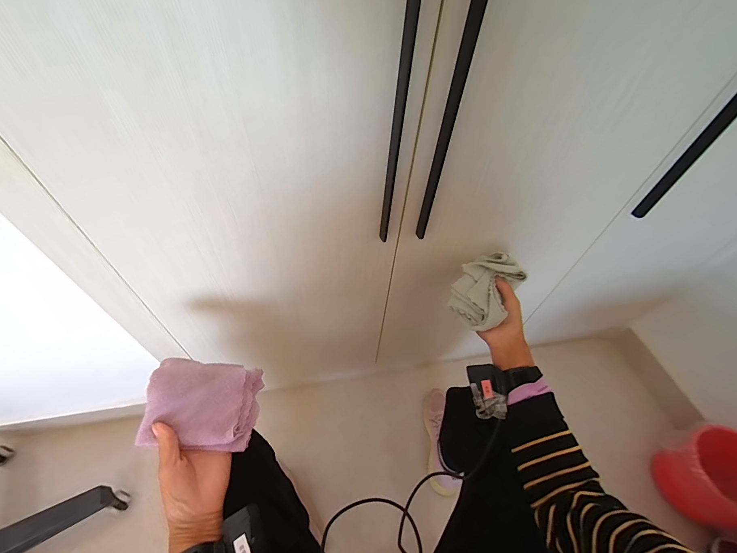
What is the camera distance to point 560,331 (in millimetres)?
1236

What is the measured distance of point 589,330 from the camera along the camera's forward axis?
1.164 metres

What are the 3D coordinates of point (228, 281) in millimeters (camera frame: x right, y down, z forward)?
(-230, 10, 508)

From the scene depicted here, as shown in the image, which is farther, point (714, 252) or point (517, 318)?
point (714, 252)

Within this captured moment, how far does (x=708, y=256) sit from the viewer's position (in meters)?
0.719

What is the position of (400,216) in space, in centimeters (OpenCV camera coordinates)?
(4.8, -9.2, 47.9)

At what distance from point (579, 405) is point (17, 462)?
1768 millimetres

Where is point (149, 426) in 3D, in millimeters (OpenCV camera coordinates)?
(-268, 183, 380)

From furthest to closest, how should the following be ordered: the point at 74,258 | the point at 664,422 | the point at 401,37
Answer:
the point at 664,422 > the point at 74,258 > the point at 401,37

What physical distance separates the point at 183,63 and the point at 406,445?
3.460 ft

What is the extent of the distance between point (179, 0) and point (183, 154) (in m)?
0.137

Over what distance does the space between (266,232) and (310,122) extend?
0.170 metres

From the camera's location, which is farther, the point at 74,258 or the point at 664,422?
the point at 664,422

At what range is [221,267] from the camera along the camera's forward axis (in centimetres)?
48.2

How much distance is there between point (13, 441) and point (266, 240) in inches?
36.87

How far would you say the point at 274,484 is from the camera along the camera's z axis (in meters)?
0.450

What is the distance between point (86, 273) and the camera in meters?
0.439

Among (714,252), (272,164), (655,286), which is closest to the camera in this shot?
(272,164)

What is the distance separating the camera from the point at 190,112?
311mm

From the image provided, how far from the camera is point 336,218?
1.509 feet

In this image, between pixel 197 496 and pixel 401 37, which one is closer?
pixel 401 37

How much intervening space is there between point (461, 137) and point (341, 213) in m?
0.194

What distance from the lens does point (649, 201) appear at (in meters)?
0.688
